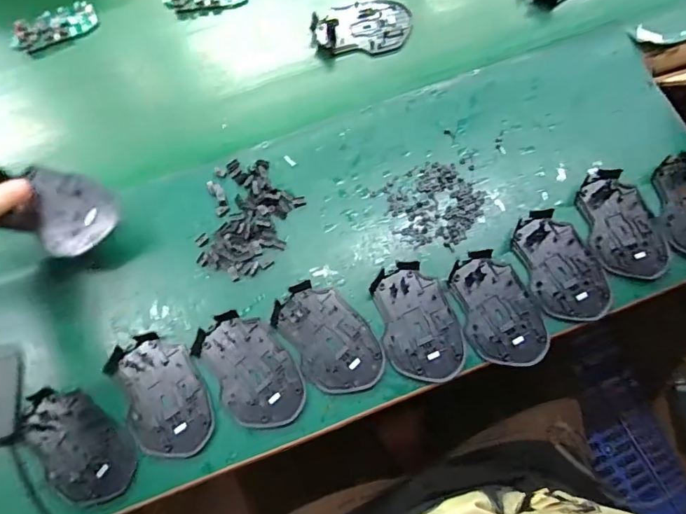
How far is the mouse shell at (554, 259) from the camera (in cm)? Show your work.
Edges: (530, 212), (597, 320)
True span ≈ 12.5 cm
Span in the image = √((597 - 530)² + (320 - 212)²) = 127 px
Focal length ≈ 460 px
Depth = focal length × true span / span in the image = 460 × 12.5 / 127 = 45.3 cm
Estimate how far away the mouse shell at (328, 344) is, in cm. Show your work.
Edges: (295, 285), (364, 390)
True span ≈ 11.9 cm
Span in the image = √((364 - 295)² + (390 - 285)²) = 126 px
Depth = focal length × true span / span in the image = 460 × 11.9 / 126 = 43.4 cm
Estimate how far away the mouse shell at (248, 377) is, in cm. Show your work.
Edges: (216, 315), (286, 425)
True span ≈ 12.1 cm
Span in the image = √((286 - 216)² + (425 - 315)²) = 130 px
Depth = focal length × true span / span in the image = 460 × 12.1 / 130 = 42.8 cm
